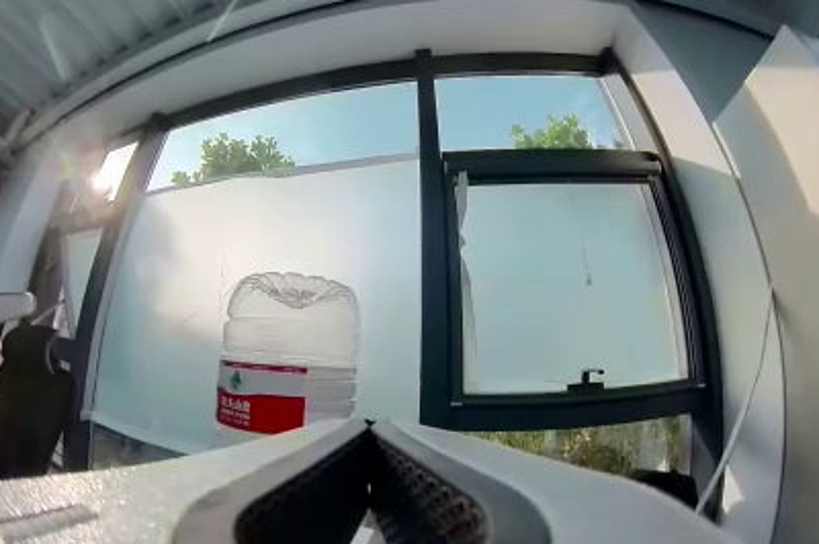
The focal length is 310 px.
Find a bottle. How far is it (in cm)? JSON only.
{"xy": [289, 352], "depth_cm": 43.2}
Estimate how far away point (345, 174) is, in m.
1.221
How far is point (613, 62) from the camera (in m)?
1.055
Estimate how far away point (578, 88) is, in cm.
117.4
